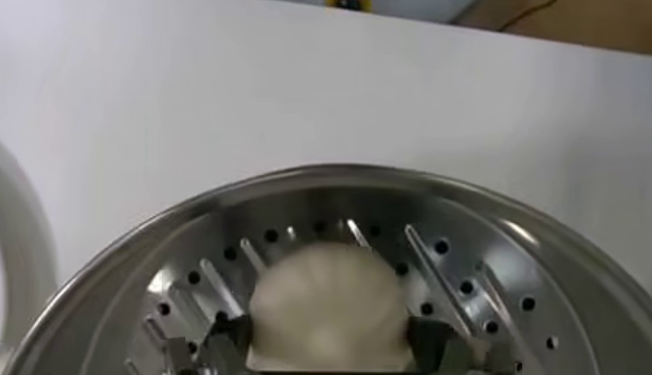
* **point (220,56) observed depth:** 38.2 centimeters.
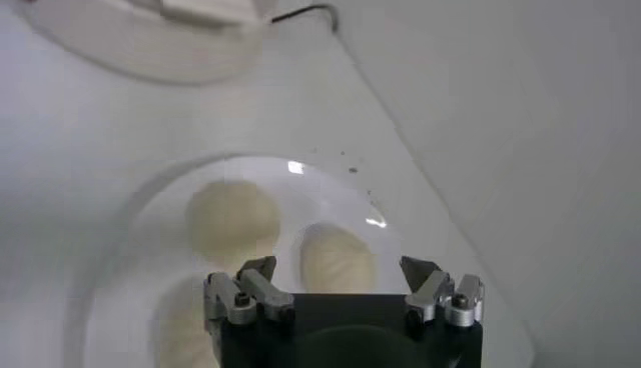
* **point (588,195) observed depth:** 38.3 centimeters.
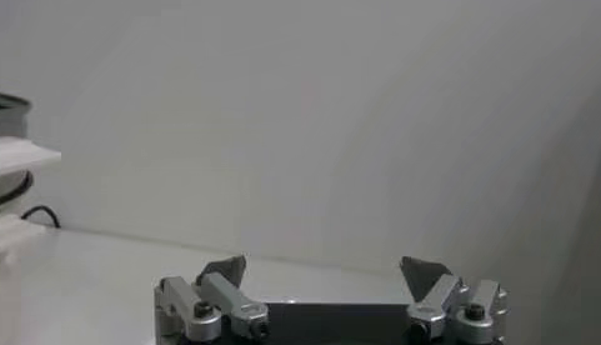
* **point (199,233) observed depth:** 65.4 centimeters.
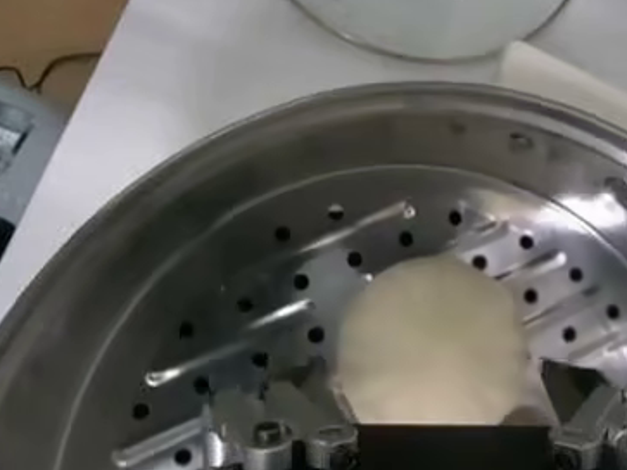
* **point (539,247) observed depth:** 22.7 centimeters.
